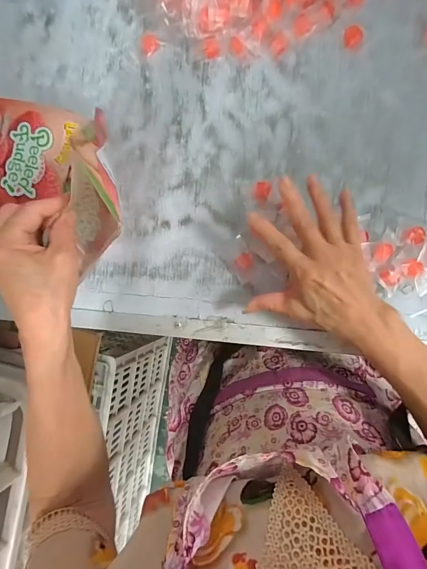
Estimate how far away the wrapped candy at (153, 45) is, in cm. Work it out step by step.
Edges: (157, 36), (141, 52)
Physical size ~ 3.0 cm
Size in pixels = sqrt((157 - 141)**2 + (52 - 36)**2) = 23 px
Focal length ~ 310 px
Distance from the camera = focal length * physical size / size in pixels = 310 * 3.0 / 23 = 40.4 cm
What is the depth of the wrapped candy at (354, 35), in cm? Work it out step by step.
Edges: (353, 24), (353, 49)
Physical size ~ 3.1 cm
Size in pixels = 49 - 24 = 25 px
Distance from the camera = focal length * physical size / size in pixels = 310 * 3.1 / 25 = 38.4 cm
